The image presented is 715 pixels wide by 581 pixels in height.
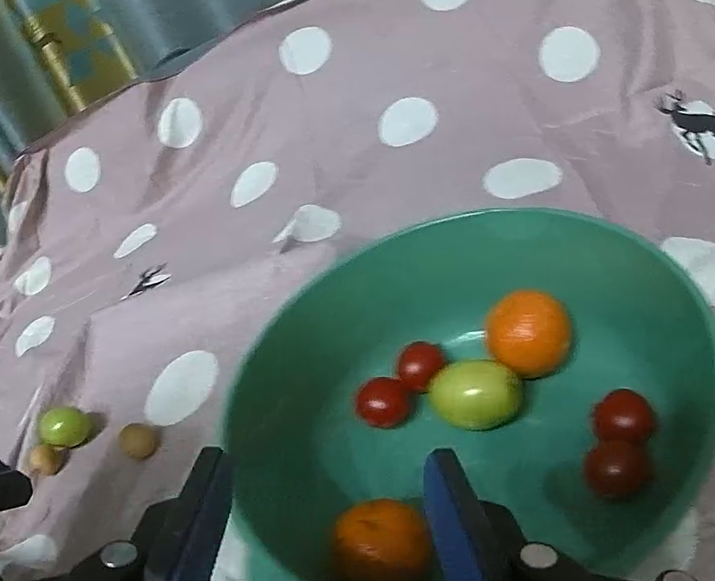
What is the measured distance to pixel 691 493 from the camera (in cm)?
10.3

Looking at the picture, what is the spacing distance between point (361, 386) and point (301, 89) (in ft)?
1.51

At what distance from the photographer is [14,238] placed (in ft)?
2.18

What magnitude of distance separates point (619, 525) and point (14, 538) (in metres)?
0.41

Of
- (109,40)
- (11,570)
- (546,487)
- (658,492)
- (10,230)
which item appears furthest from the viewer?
(109,40)

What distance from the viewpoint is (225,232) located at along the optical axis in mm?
536

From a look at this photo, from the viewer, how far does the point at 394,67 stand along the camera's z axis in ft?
1.82

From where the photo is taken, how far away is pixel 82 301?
1.848 feet

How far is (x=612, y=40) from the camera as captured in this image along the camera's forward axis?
420mm

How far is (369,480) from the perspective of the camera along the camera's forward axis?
0.767ft

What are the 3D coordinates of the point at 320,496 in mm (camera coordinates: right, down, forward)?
(-18, 99, 224)

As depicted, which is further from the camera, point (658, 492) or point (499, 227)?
point (499, 227)

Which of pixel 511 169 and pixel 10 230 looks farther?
pixel 10 230

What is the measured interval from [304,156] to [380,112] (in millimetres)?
105

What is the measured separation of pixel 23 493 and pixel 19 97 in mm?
1117

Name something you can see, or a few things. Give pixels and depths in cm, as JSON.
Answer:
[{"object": "green fruit", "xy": [475, 394], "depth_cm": 22.2}, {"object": "green bowl", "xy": [681, 325], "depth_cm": 16.6}, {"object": "orange", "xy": [382, 546], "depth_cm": 17.0}, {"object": "spotted cloth", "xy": [488, 75], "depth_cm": 50.5}]

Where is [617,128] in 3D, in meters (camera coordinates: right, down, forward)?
(0.248, -0.159, 0.408)

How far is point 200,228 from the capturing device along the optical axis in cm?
57.9
